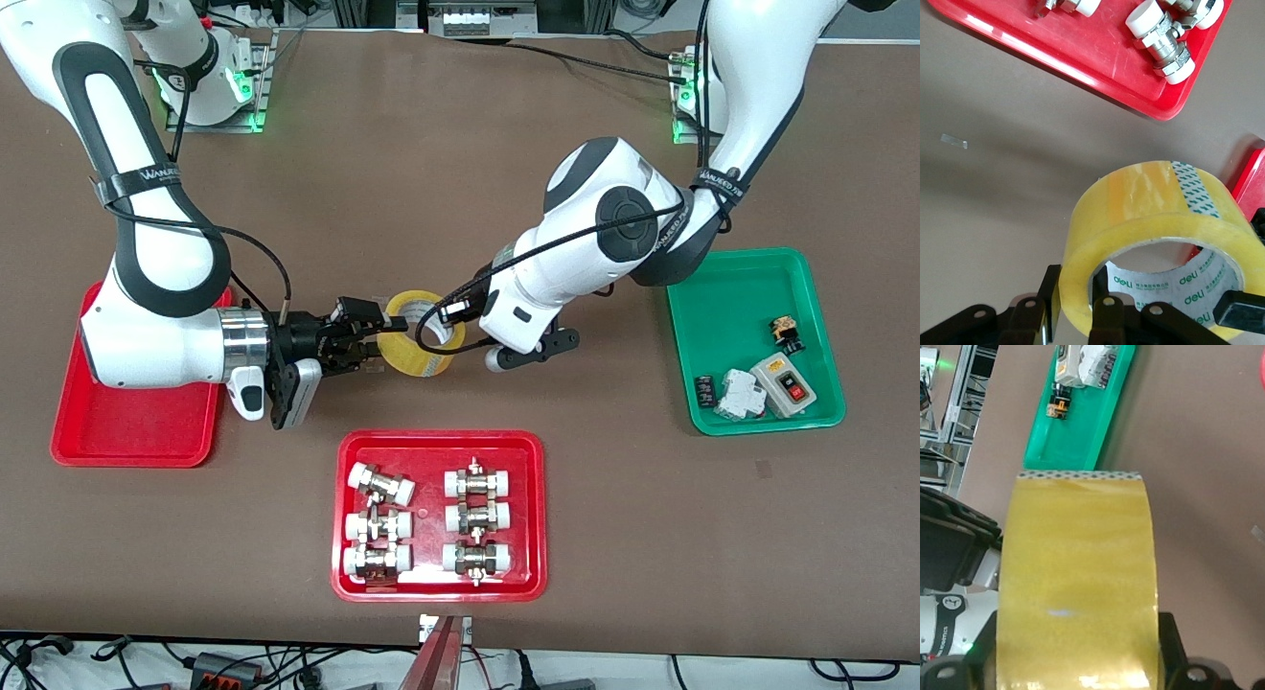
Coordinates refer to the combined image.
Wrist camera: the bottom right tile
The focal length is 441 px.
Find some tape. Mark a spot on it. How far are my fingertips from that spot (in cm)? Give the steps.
Where the fingertips would meet: at (1085, 636), depth ≈ 16.4 cm
Tape: at (1078, 576), depth ≈ 13.6 cm
Forward = object depth − fingertip depth = 13.6 − 16.4 = -2.8 cm
Right of the fingertips ≈ 0.0 cm
Down from the fingertips ≈ -2.9 cm
Straight-line distance = √(forward² + right² + down²) = √((-2.8)² + 0.0² + (-2.9)²) = 4.0 cm
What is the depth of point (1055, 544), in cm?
14.0
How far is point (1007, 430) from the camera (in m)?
1.14
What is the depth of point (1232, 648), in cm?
41.7
